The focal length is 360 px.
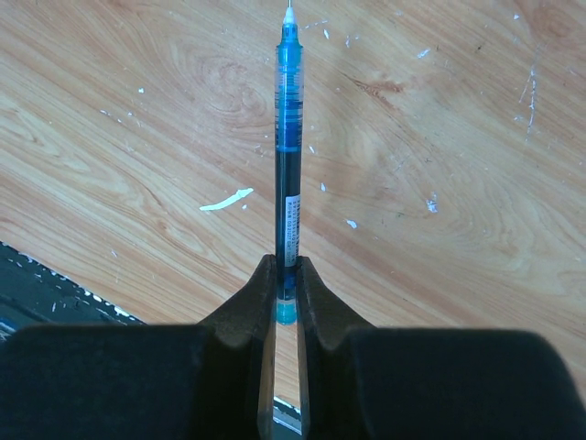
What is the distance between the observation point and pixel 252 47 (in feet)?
0.565

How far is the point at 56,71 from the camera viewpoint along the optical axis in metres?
0.189

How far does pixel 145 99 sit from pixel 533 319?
25.0 centimetres

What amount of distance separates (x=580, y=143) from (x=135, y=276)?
0.257 metres

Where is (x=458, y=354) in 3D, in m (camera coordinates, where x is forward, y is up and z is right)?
(0.032, -0.012, 0.015)

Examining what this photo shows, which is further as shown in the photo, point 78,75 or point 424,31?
point 78,75

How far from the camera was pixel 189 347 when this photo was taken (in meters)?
0.032

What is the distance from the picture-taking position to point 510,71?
16.2cm

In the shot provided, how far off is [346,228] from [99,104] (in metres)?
0.151

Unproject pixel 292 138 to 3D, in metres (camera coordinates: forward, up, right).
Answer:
(0.122, 0.027, 0.001)

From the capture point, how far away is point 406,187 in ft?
0.612

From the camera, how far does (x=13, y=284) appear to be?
0.245 metres

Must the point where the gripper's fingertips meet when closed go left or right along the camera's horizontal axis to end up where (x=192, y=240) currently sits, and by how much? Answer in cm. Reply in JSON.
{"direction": "left", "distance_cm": 5.2}

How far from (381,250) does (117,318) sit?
0.599ft

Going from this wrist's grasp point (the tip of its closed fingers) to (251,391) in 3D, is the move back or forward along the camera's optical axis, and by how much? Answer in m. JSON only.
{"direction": "back", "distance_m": 0.095}

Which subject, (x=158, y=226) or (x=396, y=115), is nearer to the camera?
(x=396, y=115)

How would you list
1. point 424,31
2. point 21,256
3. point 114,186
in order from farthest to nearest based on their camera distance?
point 21,256, point 114,186, point 424,31

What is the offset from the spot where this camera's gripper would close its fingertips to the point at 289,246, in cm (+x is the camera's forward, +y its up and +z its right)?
(-1.4, 0.9, 0.6)

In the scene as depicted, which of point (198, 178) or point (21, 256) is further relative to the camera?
point (21, 256)

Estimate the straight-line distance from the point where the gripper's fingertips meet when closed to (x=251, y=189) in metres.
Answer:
0.062

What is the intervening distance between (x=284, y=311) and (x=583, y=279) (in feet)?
0.553

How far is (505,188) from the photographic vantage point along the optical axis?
0.591 feet

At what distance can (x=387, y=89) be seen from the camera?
17.1 centimetres

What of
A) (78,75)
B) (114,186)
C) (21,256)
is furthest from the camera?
(21,256)

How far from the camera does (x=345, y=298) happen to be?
8.44 inches

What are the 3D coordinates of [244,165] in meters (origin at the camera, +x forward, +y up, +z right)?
(0.194, 0.028, -0.025)

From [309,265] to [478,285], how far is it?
0.122 m
